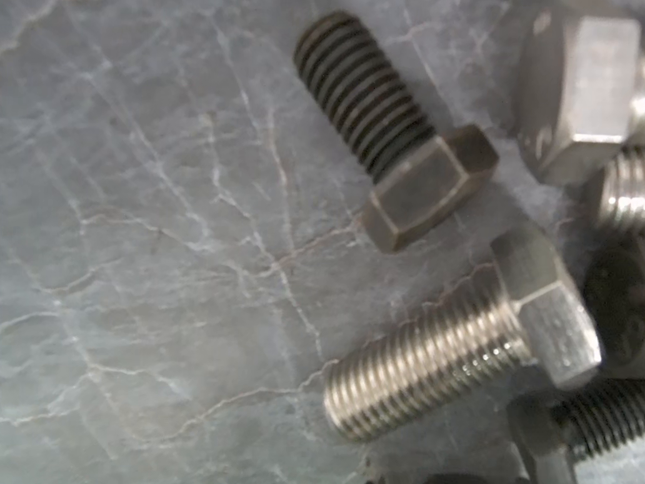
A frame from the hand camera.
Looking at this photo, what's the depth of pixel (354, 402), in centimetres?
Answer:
I'd estimate 7.4 centimetres.
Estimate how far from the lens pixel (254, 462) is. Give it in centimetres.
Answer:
Maybe 9.6 centimetres.
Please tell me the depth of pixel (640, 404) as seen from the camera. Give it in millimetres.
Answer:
The camera is 62 millimetres from pixel (640, 404).
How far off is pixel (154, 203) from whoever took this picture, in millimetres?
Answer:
About 88 millimetres.
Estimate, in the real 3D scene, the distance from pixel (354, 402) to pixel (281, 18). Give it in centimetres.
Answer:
Roughly 6.2 centimetres.
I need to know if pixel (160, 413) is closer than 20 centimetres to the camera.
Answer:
Yes.
